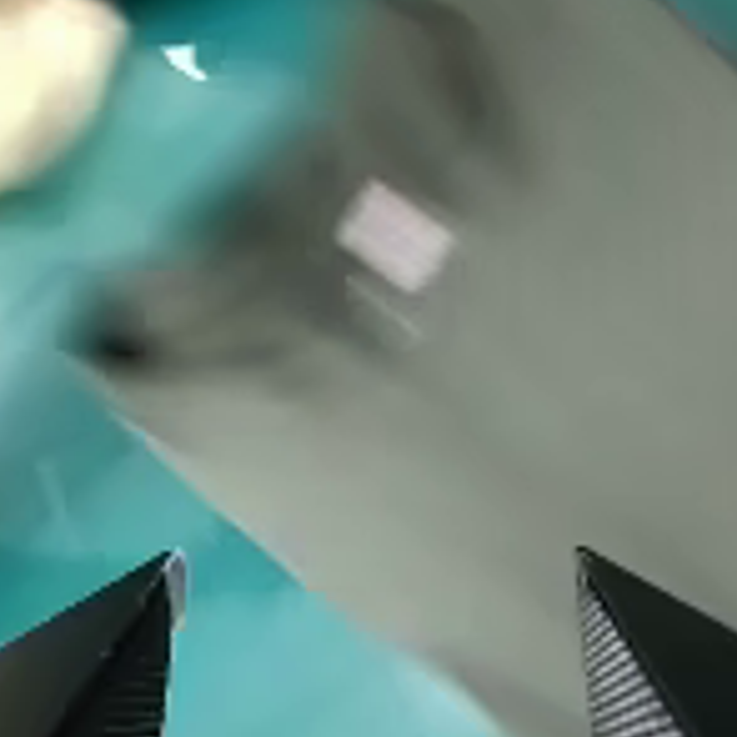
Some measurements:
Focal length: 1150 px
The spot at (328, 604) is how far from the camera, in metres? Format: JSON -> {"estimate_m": 0.310}
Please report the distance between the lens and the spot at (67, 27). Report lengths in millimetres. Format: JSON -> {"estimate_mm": 454}
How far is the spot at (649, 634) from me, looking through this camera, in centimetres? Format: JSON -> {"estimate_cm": 14.4}
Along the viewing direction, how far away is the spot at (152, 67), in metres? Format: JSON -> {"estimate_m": 0.421}
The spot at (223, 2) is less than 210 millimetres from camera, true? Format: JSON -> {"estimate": false}
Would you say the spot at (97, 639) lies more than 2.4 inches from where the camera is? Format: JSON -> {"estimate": true}
